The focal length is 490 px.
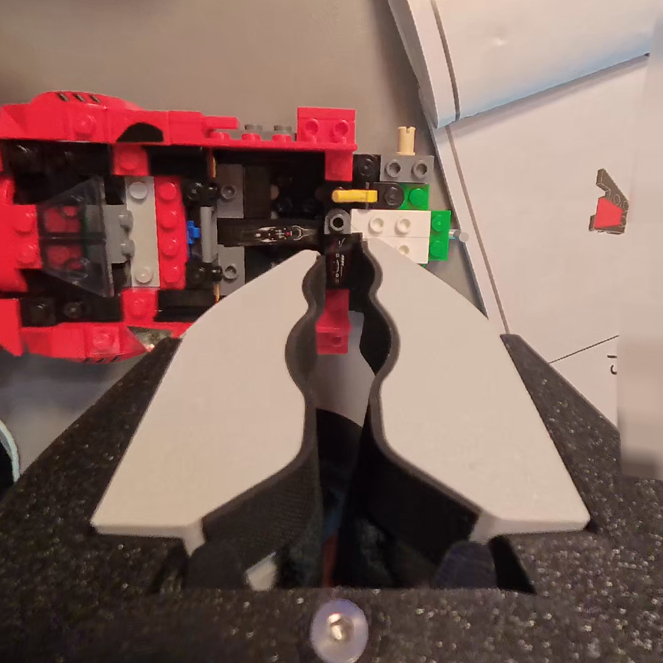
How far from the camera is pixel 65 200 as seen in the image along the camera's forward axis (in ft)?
0.417

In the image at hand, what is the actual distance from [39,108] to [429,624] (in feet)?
0.433

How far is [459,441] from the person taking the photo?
0.075 m

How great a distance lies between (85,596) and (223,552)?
16mm

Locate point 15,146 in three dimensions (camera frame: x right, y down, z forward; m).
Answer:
(-0.079, -0.047, 0.123)

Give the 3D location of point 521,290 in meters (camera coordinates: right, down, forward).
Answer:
(0.066, -0.015, 0.167)

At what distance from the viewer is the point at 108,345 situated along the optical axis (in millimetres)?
135

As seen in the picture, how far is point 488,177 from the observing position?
15.4 centimetres

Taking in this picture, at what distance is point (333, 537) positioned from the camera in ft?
0.565

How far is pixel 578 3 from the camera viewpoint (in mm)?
129

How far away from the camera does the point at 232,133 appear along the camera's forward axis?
0.142 metres

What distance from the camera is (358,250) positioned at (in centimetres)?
14.0

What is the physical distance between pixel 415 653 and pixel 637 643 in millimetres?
24

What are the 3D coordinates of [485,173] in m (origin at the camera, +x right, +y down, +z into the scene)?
(0.050, -0.052, 0.154)

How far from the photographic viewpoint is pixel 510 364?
8.8 centimetres
